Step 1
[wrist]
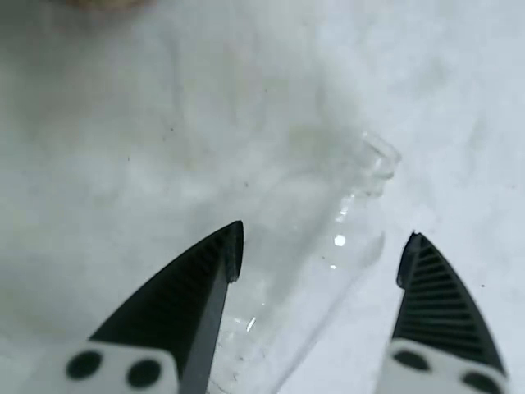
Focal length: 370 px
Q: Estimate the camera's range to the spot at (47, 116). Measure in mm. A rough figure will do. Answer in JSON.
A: {"answer_mm": 136}
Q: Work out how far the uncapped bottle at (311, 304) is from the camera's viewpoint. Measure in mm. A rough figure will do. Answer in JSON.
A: {"answer_mm": 169}
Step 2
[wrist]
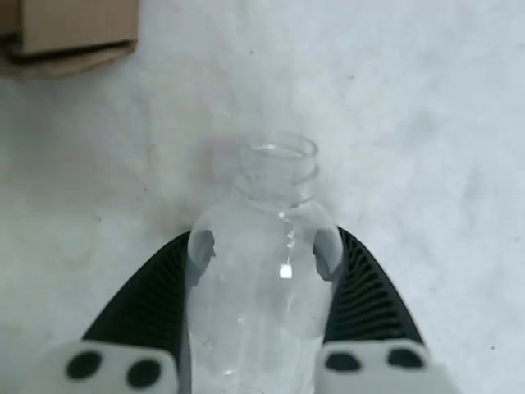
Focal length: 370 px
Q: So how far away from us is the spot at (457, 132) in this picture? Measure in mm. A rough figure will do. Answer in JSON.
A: {"answer_mm": 120}
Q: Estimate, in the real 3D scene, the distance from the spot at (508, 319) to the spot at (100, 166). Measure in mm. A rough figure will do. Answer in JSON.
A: {"answer_mm": 166}
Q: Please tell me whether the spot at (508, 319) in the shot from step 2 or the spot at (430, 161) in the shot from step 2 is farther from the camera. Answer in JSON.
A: {"answer": "spot at (508, 319) in the shot from step 2"}
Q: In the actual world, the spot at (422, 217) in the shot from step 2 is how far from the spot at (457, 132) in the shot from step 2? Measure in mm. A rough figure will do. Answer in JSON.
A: {"answer_mm": 31}
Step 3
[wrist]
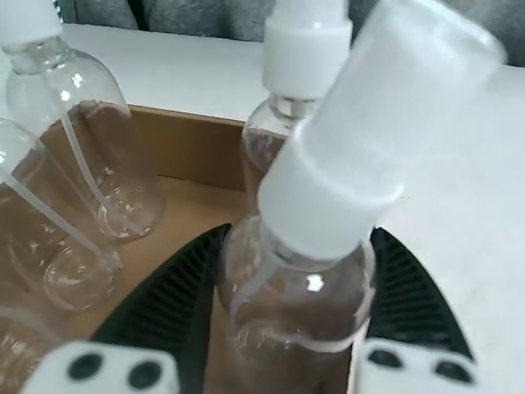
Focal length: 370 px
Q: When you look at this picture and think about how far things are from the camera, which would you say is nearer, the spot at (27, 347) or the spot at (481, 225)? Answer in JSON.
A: {"answer": "spot at (27, 347)"}
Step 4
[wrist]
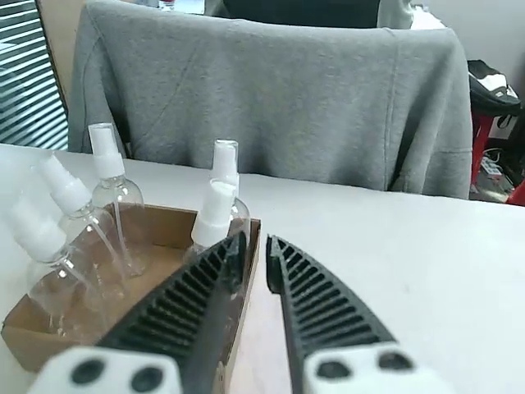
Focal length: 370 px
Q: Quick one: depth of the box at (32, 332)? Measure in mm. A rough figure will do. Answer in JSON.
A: {"answer_mm": 242}
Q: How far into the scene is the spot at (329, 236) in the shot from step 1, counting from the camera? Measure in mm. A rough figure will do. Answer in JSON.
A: {"answer_mm": 151}
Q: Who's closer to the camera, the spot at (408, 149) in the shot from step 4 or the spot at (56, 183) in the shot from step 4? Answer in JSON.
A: {"answer": "spot at (56, 183) in the shot from step 4"}
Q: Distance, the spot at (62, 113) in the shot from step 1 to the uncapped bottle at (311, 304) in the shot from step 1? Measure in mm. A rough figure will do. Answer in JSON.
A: {"answer_mm": 129}
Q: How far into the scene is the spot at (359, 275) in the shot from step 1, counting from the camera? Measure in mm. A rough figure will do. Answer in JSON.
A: {"answer_mm": 159}
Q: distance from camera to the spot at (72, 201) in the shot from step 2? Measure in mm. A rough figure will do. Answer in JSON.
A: {"answer_mm": 135}
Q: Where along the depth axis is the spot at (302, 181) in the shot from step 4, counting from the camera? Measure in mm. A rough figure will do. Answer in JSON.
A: {"answer_mm": 520}
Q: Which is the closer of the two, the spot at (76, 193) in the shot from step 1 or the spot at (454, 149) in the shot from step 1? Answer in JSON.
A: {"answer": "spot at (454, 149) in the shot from step 1"}
